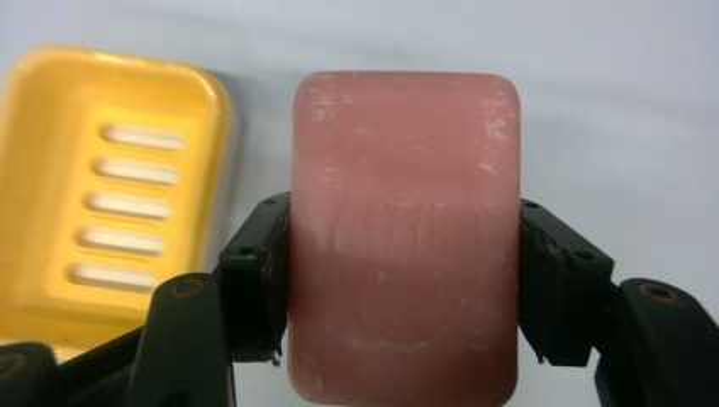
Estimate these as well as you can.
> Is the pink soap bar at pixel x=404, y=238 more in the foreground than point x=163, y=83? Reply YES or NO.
YES
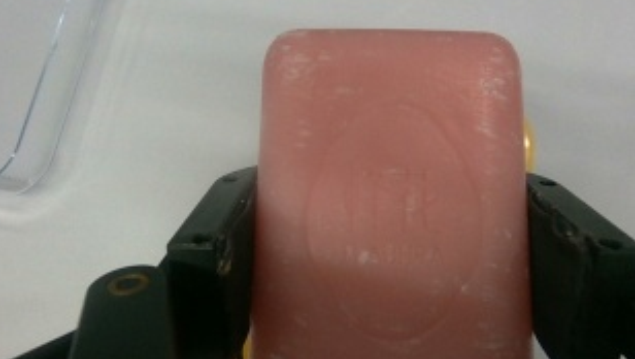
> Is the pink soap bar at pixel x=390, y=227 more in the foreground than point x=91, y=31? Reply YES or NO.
YES
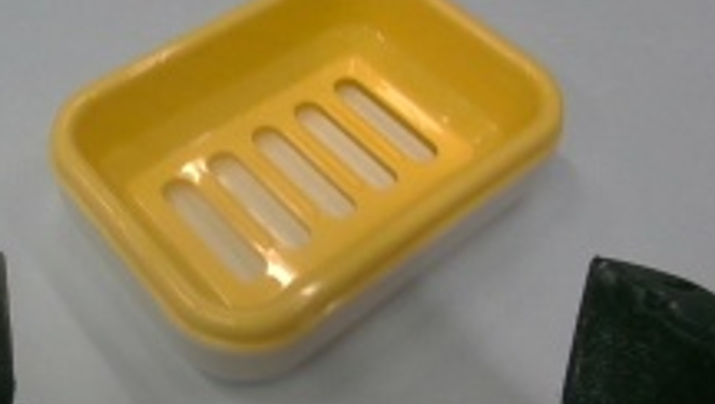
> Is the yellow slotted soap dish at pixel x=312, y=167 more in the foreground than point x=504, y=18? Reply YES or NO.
YES
